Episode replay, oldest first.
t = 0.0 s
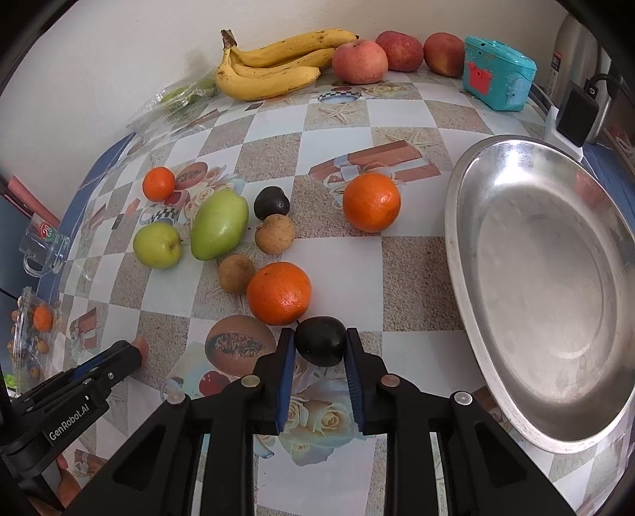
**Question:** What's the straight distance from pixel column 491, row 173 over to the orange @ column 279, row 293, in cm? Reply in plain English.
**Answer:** The estimated distance from the orange @ column 279, row 293 to pixel column 491, row 173 is 18 centimetres.

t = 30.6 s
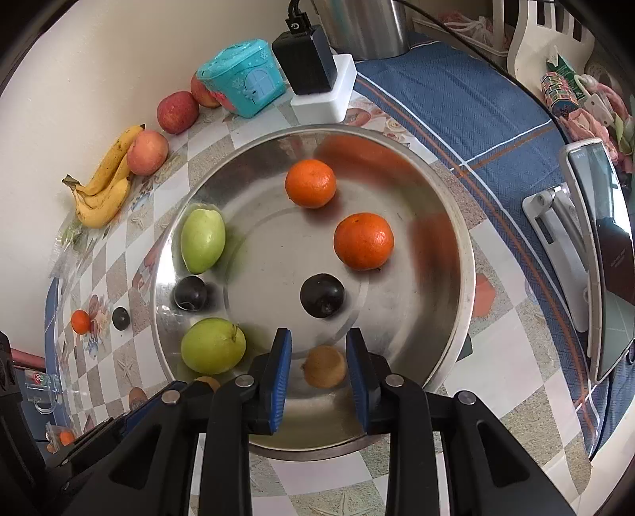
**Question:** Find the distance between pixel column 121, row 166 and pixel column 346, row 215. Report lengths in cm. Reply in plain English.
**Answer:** The direct distance between pixel column 121, row 166 and pixel column 346, row 215 works out to 39 centimetres.

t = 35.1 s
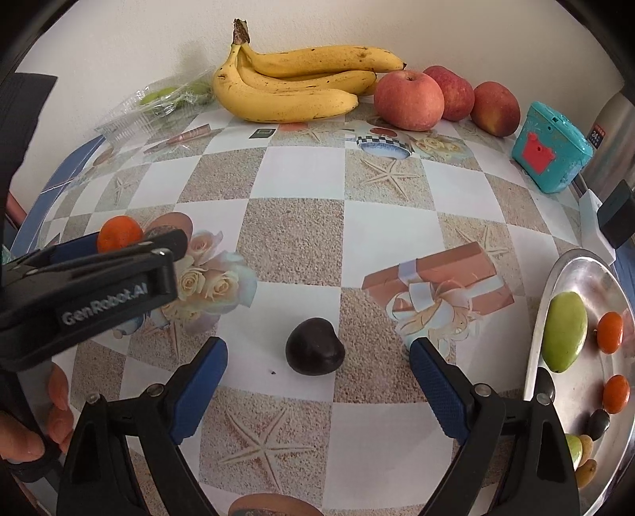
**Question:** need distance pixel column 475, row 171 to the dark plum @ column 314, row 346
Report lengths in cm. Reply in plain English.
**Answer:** A string stretched from pixel column 475, row 171 to the dark plum @ column 314, row 346 would measure 20 centimetres.

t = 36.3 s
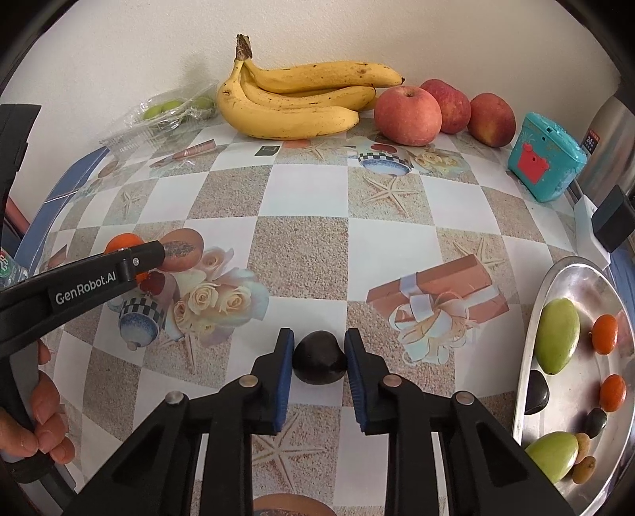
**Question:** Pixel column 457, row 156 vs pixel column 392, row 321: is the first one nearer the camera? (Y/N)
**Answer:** N

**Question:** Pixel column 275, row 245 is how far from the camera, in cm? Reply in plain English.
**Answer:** The camera is separated from pixel column 275, row 245 by 16 centimetres.

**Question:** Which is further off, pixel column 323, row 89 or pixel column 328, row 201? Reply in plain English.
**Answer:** Of pixel column 323, row 89 and pixel column 328, row 201, the camera is farther from pixel column 323, row 89.

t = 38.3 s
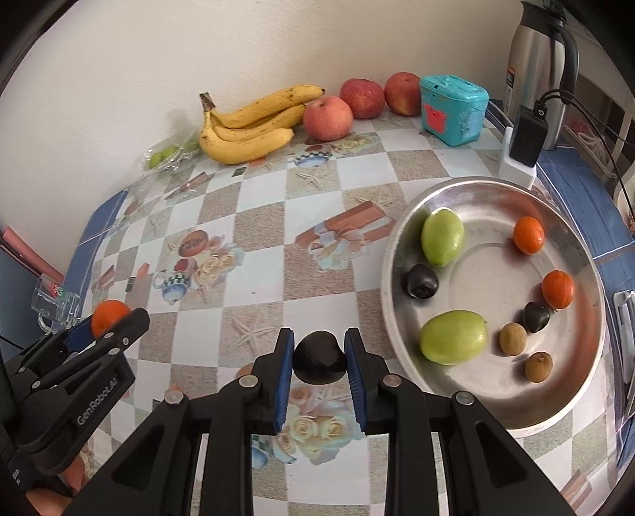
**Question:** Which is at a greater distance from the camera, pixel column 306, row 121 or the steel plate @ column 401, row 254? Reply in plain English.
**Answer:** Of the two, pixel column 306, row 121 and the steel plate @ column 401, row 254, the farther is pixel column 306, row 121.

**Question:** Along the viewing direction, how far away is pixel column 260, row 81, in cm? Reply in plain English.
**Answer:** Pixel column 260, row 81 appears at a camera distance of 33 centimetres.

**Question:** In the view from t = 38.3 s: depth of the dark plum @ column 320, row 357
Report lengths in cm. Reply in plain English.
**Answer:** The dark plum @ column 320, row 357 is at a depth of 11 centimetres.

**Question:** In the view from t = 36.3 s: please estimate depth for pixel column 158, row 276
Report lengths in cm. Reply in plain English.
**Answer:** The depth at pixel column 158, row 276 is 16 centimetres.

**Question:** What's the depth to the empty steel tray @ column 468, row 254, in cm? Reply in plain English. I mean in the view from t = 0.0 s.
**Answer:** The empty steel tray @ column 468, row 254 lies at roughly 13 centimetres from the camera.

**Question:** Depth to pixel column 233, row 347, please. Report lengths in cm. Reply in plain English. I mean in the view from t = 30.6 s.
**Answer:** As far as I can tell, pixel column 233, row 347 is 14 centimetres from the camera.

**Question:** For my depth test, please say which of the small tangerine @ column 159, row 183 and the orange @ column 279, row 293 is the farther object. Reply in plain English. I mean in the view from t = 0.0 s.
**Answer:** When the small tangerine @ column 159, row 183 and the orange @ column 279, row 293 are compared by camera distance, the farther is the small tangerine.

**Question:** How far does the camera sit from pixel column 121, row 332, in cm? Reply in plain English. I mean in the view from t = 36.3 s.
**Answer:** The camera sees pixel column 121, row 332 at a depth of 13 centimetres.

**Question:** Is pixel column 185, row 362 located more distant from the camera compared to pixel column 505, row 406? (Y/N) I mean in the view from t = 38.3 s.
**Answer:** Y

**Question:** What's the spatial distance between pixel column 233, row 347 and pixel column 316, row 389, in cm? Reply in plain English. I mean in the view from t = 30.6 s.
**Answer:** distance from pixel column 233, row 347 to pixel column 316, row 389 is roughly 6 centimetres

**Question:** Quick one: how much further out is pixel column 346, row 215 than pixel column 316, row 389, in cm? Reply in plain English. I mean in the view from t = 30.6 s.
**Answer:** Taking pixel column 316, row 389 as the reference, pixel column 346, row 215 is farther away by 3 centimetres.

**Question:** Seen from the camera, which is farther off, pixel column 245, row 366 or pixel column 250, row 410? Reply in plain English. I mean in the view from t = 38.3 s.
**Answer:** Of pixel column 245, row 366 and pixel column 250, row 410, the more distant from the viewpoint is pixel column 245, row 366.

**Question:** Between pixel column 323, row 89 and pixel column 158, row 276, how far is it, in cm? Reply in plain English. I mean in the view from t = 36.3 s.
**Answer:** The 3D distance between pixel column 158, row 276 and pixel column 323, row 89 comes to 26 centimetres.

